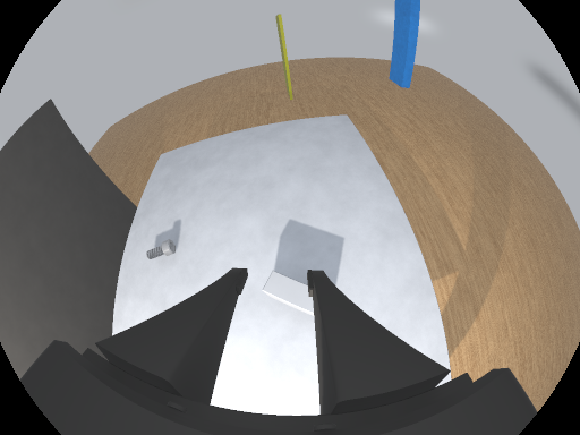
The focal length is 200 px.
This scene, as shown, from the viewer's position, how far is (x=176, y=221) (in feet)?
1.312

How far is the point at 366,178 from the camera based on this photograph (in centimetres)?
40.2

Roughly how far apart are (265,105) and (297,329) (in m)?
2.255

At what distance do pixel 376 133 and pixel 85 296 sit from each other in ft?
6.984

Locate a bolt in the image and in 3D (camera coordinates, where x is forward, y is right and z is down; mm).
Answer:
(162, 249), at (330, -253, 64)

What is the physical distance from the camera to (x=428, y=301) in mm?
248

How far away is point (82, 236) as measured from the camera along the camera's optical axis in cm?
43.8

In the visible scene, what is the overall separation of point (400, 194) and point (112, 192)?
62.79 inches

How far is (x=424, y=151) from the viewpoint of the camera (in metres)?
1.327

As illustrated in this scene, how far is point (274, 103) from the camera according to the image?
198.3 centimetres

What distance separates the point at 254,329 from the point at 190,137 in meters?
2.138

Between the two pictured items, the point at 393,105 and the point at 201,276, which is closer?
the point at 201,276

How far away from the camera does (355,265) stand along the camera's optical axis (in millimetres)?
304

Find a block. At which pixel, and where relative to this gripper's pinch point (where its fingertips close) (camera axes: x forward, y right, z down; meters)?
(289, 292), offset (0.136, 0.007, 0.067)

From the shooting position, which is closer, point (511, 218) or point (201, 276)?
point (201, 276)

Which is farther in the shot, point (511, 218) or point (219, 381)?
point (511, 218)

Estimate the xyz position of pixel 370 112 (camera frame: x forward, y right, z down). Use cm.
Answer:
(169.9, 83.1, -107.5)

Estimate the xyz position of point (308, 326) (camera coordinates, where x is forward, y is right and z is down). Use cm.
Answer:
(26.1, 2.8, 16.3)

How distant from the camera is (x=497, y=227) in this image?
86.5 centimetres
